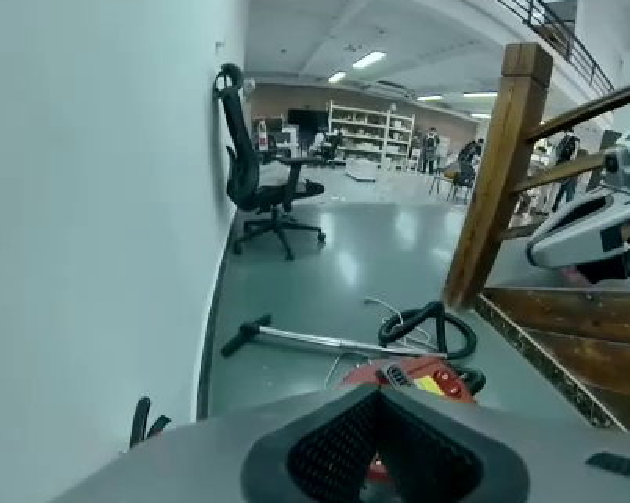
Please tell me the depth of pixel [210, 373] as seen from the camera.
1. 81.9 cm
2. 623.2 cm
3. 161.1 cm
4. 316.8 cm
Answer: 1.
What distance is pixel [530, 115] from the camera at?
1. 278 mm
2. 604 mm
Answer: 2.
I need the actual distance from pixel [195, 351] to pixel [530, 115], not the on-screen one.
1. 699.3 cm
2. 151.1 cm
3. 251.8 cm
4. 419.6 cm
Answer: 2.
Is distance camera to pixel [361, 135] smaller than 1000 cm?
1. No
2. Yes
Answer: 2.
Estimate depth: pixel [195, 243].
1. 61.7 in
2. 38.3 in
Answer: 2.
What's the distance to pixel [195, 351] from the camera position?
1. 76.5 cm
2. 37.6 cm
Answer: 1.
